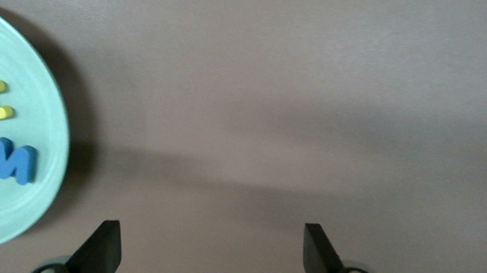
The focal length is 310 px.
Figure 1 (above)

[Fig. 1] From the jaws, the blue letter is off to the left as seen in the photo.
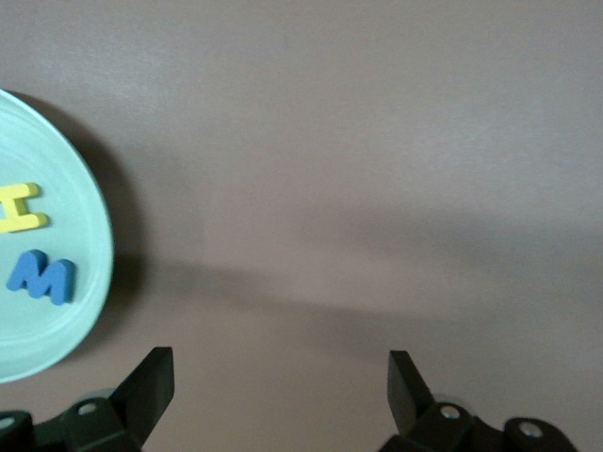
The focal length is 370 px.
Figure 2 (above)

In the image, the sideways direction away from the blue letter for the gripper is right.
